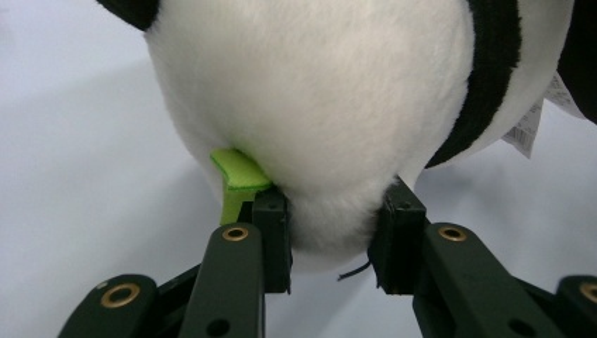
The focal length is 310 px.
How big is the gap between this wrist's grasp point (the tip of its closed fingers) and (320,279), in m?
0.078

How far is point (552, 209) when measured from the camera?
271 millimetres

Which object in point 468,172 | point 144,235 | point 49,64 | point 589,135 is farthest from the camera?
point 589,135

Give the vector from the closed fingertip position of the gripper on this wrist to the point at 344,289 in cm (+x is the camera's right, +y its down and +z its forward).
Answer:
(1.6, 6.1, 5.7)

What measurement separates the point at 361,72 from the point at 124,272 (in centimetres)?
13.8

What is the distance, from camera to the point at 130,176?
16.8cm

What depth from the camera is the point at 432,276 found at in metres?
0.065

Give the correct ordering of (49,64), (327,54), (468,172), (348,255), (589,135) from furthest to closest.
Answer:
(589,135) → (468,172) → (49,64) → (348,255) → (327,54)

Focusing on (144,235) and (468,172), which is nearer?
(144,235)

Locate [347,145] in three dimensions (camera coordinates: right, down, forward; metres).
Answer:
(0.013, -0.006, 0.078)

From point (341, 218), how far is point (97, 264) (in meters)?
0.121

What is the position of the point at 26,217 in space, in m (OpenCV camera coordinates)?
(-0.127, 0.023, 0.141)

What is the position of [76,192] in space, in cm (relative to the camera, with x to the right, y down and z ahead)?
(-11.3, 1.2, 15.5)

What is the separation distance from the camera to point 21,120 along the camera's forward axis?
0.167 m

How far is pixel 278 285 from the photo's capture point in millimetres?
80

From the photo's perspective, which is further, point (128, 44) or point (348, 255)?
point (128, 44)

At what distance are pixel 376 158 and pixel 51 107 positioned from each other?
0.193m

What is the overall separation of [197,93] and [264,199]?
0.113 feet

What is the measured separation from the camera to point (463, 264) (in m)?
0.061

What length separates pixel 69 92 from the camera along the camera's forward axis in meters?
0.187

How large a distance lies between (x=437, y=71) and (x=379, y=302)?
13.0 centimetres

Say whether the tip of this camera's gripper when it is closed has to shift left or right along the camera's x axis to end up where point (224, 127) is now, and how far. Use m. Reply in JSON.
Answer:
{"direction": "left", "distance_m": 0.031}

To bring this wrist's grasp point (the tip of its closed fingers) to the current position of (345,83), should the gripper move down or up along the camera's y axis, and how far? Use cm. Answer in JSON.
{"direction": "up", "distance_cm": 2.7}

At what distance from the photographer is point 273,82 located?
0.074 m

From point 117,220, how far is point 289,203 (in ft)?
0.363

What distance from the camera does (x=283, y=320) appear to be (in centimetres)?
15.1

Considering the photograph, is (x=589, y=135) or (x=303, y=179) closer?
(x=303, y=179)
